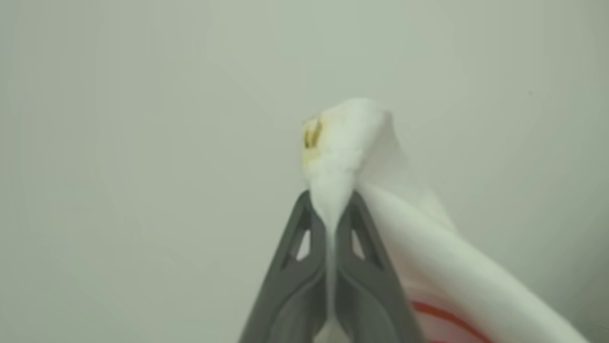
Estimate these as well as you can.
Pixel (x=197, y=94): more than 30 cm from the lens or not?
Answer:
yes
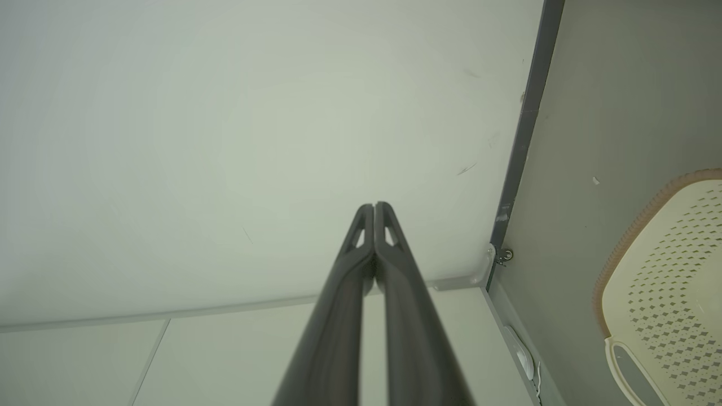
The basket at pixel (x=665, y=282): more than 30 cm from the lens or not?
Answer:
yes
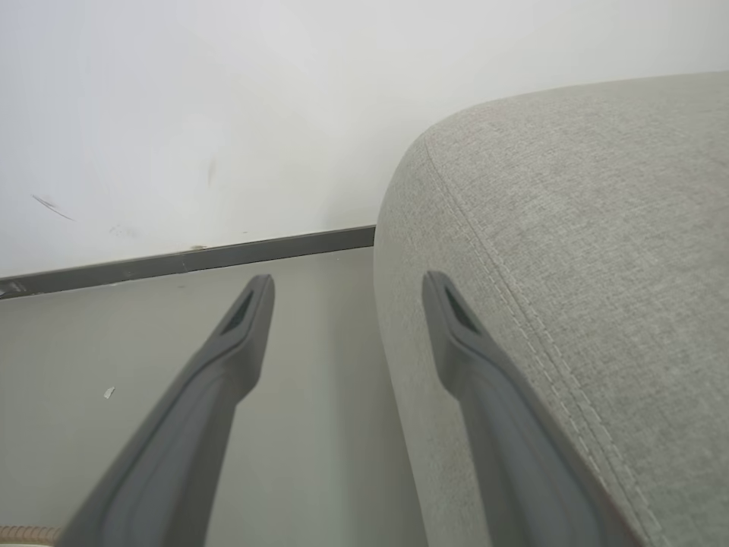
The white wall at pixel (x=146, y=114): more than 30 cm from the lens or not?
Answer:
yes
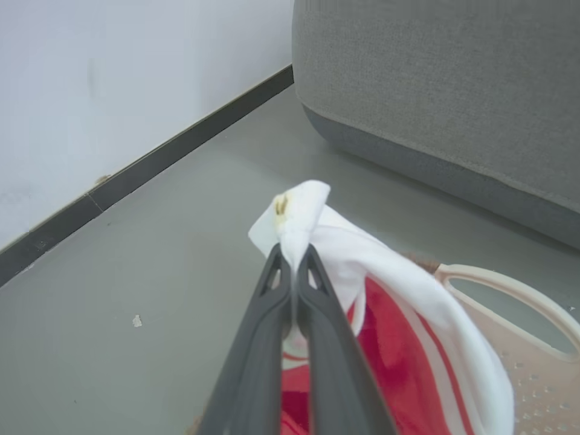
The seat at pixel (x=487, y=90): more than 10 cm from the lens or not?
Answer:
yes
